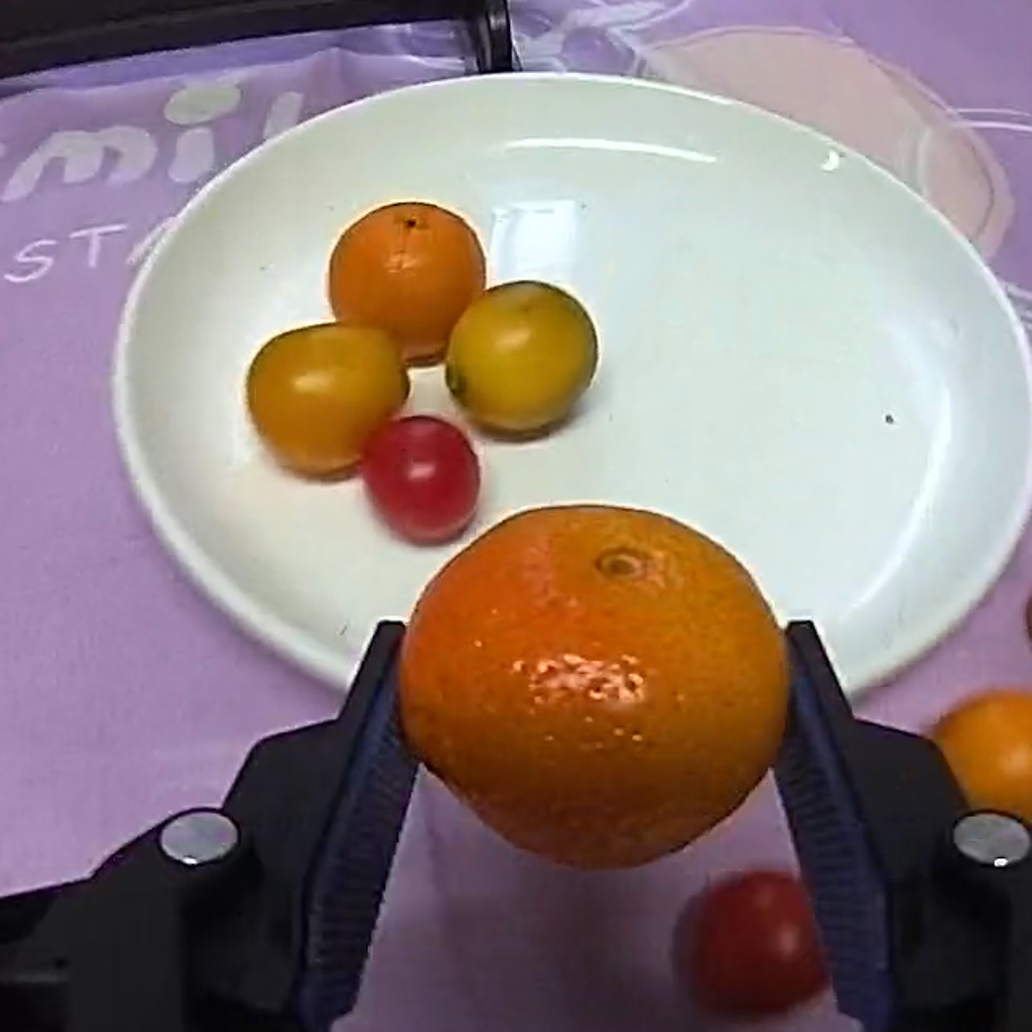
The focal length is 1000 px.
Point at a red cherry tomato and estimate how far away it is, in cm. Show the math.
Pixel: (422, 469)
Edges: (372, 503), (474, 452)
Apparent span = √((474 − 372)² + (503 − 452)²) = 114 px
True span ≈ 2.7 cm
Distance = focal length × true span / apparent span = 1000 × 2.7 / 114 = 23.7 cm
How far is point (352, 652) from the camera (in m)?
0.20
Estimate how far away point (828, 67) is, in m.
0.41
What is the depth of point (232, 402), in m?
0.26
